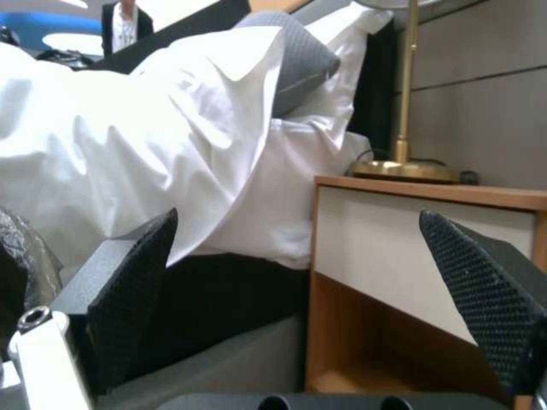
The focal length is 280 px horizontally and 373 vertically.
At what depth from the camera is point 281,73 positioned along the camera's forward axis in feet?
1.85

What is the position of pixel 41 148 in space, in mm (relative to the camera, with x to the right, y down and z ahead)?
(-229, -41, 273)

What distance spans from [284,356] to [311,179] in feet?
0.96

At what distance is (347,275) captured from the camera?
530 millimetres

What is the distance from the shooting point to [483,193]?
0.34m

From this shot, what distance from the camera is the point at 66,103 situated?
28.6 cm

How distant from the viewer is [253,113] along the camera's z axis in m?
0.38

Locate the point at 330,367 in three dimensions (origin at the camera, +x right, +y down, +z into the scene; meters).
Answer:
(0.145, 0.309, 0.693)

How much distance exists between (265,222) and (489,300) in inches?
17.81

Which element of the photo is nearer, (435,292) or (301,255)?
(435,292)

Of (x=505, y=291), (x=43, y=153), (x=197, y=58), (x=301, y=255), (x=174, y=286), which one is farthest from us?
(x=301, y=255)

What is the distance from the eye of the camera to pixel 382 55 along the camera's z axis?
2.458 ft

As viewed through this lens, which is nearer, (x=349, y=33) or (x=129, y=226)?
(x=129, y=226)

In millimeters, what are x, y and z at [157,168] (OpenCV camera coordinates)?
(-138, -31, 331)

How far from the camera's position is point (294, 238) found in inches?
22.55

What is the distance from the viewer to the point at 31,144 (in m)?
0.27

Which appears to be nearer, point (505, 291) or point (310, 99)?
point (505, 291)

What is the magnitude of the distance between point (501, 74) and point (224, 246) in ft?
2.11

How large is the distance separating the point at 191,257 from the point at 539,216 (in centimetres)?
45.6

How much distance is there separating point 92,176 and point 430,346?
32.62 inches

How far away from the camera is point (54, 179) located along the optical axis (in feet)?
0.92

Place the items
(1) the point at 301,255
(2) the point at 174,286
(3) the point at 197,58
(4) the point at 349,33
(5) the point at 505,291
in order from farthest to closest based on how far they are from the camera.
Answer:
(4) the point at 349,33
(1) the point at 301,255
(2) the point at 174,286
(3) the point at 197,58
(5) the point at 505,291

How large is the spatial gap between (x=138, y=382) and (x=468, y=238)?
458mm
